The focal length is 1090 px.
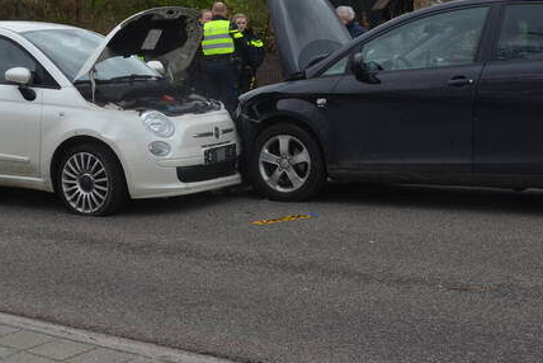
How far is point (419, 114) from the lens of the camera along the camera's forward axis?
909 centimetres

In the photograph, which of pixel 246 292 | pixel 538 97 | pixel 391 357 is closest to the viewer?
pixel 391 357

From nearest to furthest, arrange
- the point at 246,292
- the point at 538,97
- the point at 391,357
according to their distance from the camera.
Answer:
1. the point at 391,357
2. the point at 246,292
3. the point at 538,97

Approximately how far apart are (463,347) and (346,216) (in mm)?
3706

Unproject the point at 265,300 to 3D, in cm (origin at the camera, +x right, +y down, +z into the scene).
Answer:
(-4, 66, 620)

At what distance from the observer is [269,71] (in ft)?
76.7

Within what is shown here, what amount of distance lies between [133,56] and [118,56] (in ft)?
1.21

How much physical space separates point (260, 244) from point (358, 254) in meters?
0.75

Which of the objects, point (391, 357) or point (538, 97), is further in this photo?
point (538, 97)

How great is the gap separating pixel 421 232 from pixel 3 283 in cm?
317

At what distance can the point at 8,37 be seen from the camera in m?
9.40

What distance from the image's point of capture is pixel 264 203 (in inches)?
384

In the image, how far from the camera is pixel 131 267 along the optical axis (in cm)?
712

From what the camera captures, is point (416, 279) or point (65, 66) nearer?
point (416, 279)

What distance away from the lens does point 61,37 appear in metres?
9.76

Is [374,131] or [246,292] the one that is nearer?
[246,292]

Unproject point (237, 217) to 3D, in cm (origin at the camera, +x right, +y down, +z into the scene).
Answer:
(-28, 29, 898)

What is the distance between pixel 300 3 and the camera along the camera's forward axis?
11012 millimetres

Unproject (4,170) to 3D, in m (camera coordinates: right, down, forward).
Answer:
(-2.31, -0.09, 9.30)

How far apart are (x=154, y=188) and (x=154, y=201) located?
1.00 metres

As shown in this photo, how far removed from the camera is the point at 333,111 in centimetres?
949

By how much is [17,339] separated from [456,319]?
7.34 ft

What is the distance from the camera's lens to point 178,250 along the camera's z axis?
7629mm
